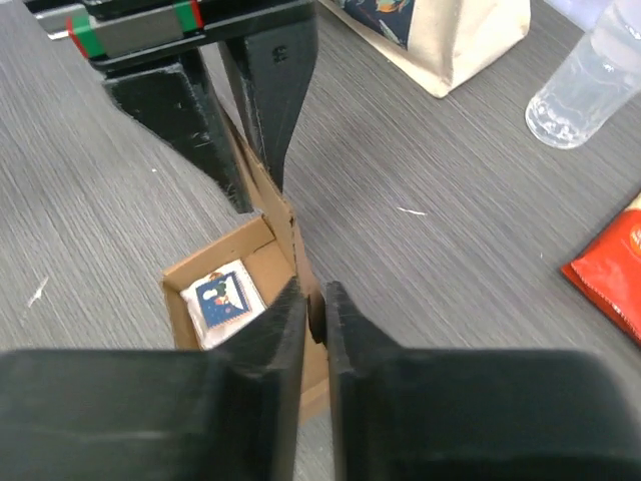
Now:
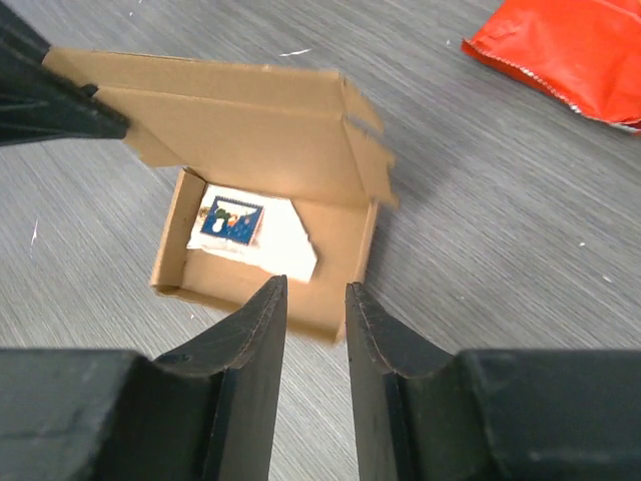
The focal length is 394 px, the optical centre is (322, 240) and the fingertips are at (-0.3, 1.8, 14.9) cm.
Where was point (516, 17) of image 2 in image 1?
[603, 262]
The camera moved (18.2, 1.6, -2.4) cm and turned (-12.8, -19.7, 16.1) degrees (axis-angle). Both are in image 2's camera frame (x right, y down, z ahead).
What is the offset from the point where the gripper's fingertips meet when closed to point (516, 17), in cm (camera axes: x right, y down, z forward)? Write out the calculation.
Match in image 1: (603, 262)
Lens distortion: small
Corrected for the turn = (603, 262) rotated by (12.8, 19.7, -16.1) degrees = (887, 20)
Disparity in x = 887 - 516 = 371 px
Pixels from centre = 887 - 322 = 565 px
Depth = (focal length × move right - pixels from centre × move ahead) / disparity = (394 × 18.2 - 565 × (-2.4)) / 371 = (7170.8 - (-1356)) / 371 = 8526.8 / 371 = 23.0 cm
Right of the camera ≈ 11.5 cm
Down from the camera ≈ -13.2 cm
Offset = (right, down, depth) - fingertips = (11.5, -13.2, 23.0) - (-0.3, 1.8, 14.9) = (11.8, -15.0, 8.1) cm
Would closing now pinch that exact spot? no
